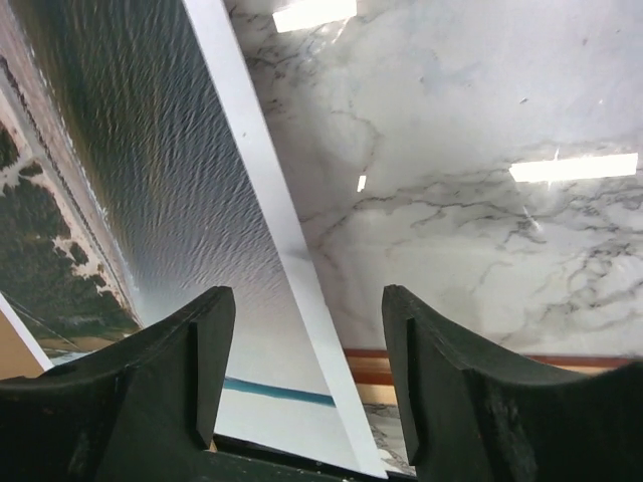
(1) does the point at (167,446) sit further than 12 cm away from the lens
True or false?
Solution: False
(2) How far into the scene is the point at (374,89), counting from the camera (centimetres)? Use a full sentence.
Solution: The depth of the point at (374,89) is 15.5 cm.
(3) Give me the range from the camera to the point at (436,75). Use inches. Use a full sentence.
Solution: Measured from the camera, the point at (436,75) is 5.7 in away.
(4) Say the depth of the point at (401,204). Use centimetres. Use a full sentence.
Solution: The distance from the camera to the point at (401,204) is 17.3 cm.
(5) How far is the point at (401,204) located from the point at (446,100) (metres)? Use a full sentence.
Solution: Between the point at (401,204) and the point at (446,100), the distance is 0.046 m.
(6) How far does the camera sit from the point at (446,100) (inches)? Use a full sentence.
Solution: Measured from the camera, the point at (446,100) is 5.9 in away.
